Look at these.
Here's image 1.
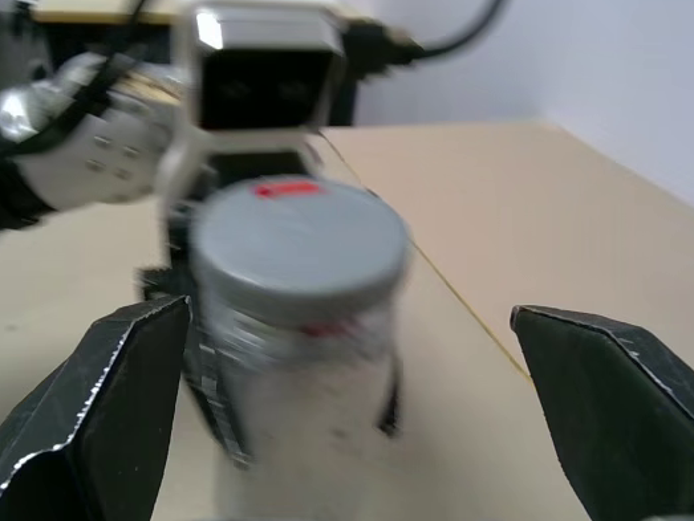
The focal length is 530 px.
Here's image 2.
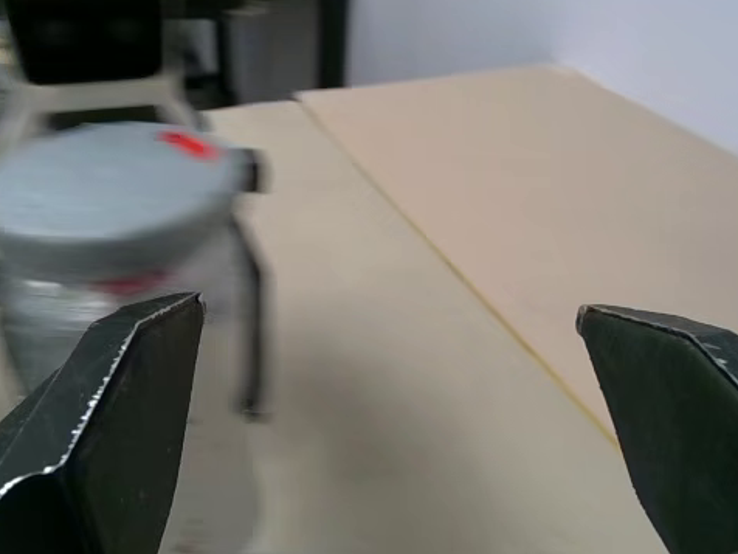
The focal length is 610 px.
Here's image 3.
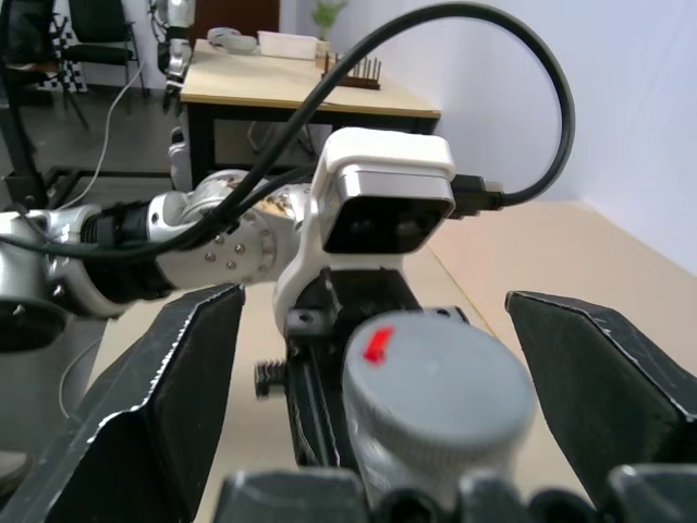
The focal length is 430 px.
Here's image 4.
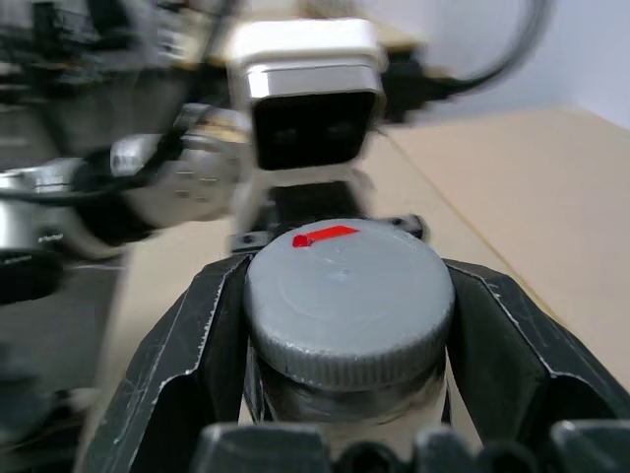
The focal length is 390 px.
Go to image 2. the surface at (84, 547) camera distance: 6.0 centimetres.
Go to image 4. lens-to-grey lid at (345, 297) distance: 8.2 centimetres.
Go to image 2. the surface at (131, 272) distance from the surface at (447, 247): 39.5 centimetres.
